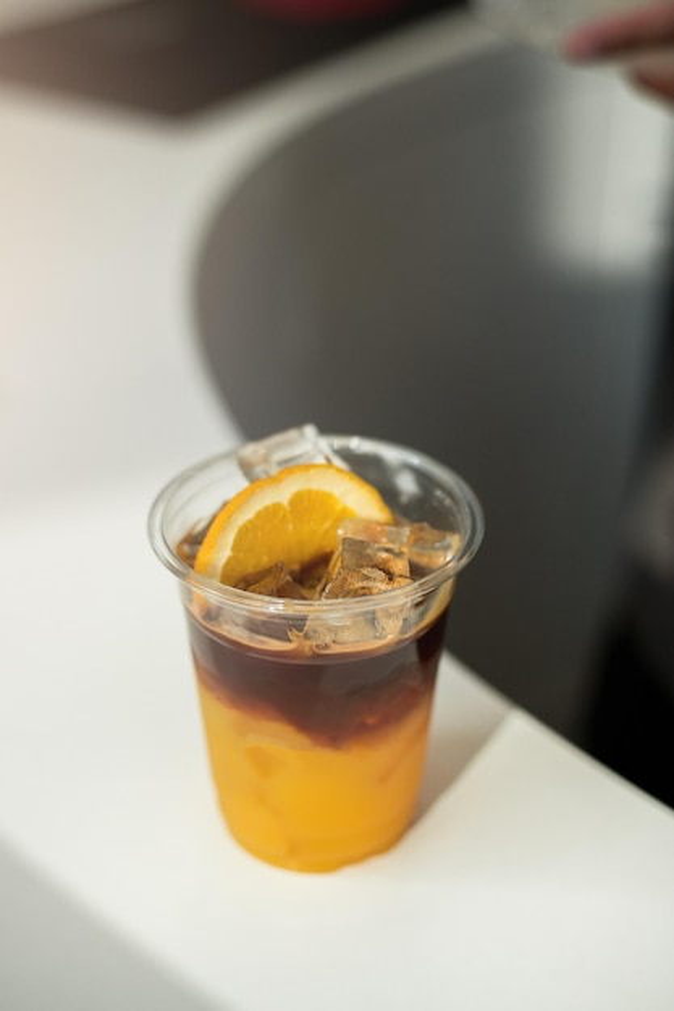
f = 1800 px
Question: What is the Euclidean distance between the ice cube at [364, 578] and the dark coffee layer at [320, 682]? Write numbers in words.
Answer: Three centimetres

Question: How far is the orange juice layer at [314, 785] from the orange slice at [285, 520]? Write numbers in words.
Answer: Eight centimetres

Question: Estimate the real-world distance between the surface at [634, 848] and the layered drink at [319, 637]. Write numbers in words.
Answer: Thirteen centimetres

Question: Judging from the image, how far is the surface at [207, 821] from the surface at [26, 629]? Write numbers in words.
Answer: Twelve centimetres

Question: how far away is the ice cube at [364, 578] from the camera in this shot
Write numbers in words.
Answer: Fifty-two centimetres

